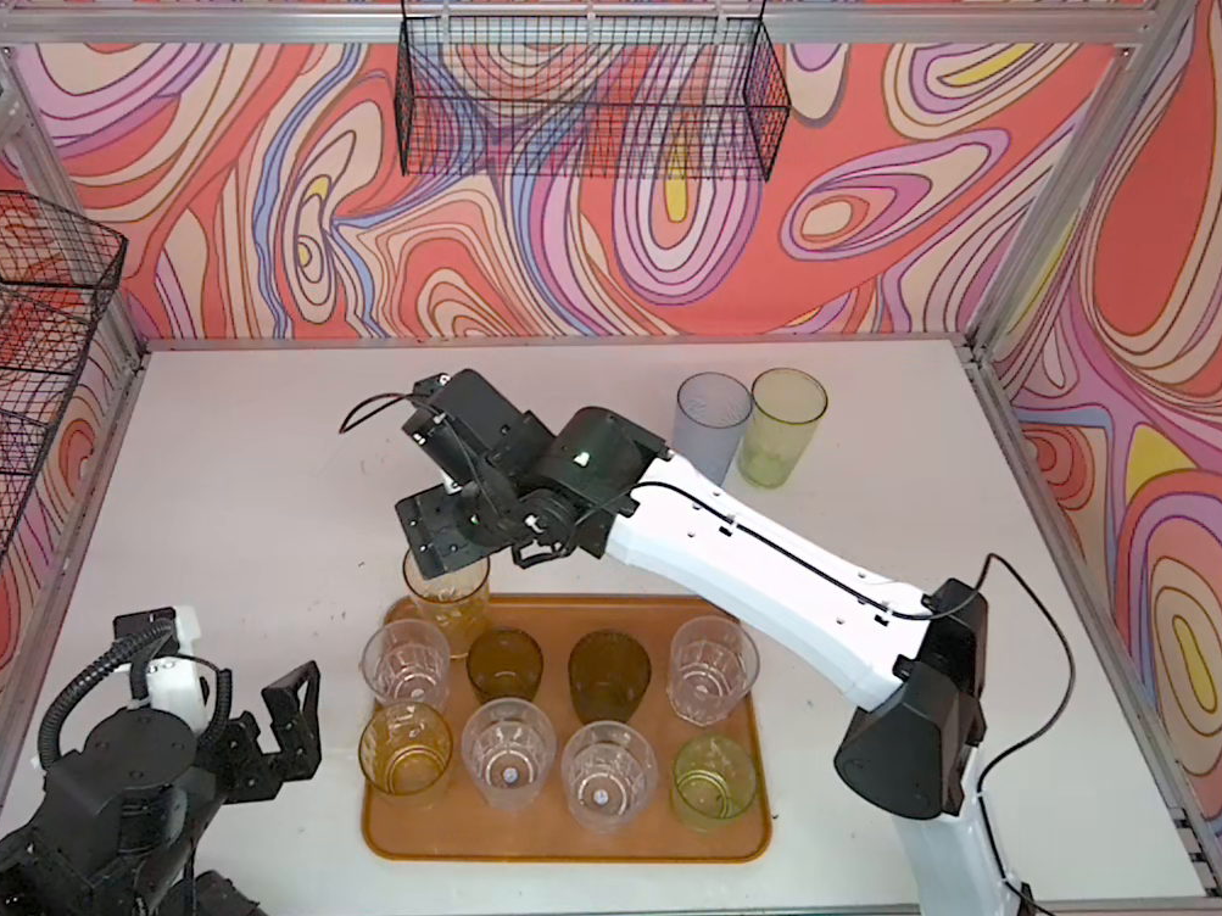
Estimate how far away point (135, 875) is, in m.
0.486
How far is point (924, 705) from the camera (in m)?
0.461
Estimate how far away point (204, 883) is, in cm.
68.4
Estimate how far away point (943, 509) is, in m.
1.060
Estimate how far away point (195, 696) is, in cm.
57.8
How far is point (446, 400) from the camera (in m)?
0.571
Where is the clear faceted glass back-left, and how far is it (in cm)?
(409, 662), 91.2 cm
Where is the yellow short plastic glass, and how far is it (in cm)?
(405, 748), 87.0 cm
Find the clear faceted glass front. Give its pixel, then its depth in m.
(508, 744), 0.870 m
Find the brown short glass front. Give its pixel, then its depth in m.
(501, 662), 0.858 m
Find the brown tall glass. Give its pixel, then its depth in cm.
(608, 669), 84.9 cm
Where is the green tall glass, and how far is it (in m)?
(787, 403), 0.983 m
